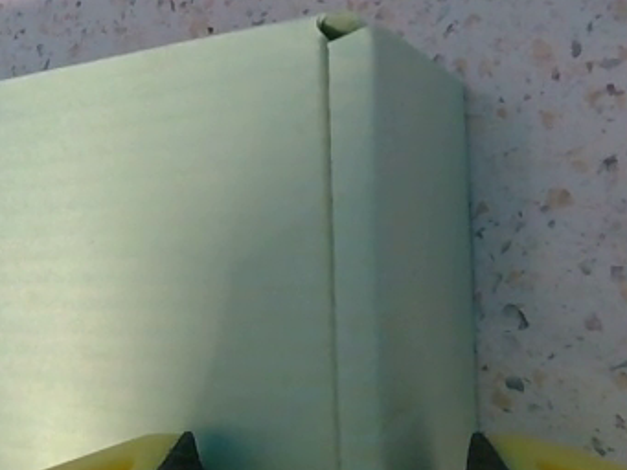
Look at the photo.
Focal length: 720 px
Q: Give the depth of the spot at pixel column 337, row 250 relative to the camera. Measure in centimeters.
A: 8.5cm
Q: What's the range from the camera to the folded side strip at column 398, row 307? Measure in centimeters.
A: 8.9cm
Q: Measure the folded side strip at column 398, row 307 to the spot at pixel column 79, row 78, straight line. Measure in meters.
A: 0.056m
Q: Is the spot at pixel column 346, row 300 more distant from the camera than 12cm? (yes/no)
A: no
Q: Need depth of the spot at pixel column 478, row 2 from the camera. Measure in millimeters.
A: 115mm
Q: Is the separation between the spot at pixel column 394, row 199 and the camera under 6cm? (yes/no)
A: no
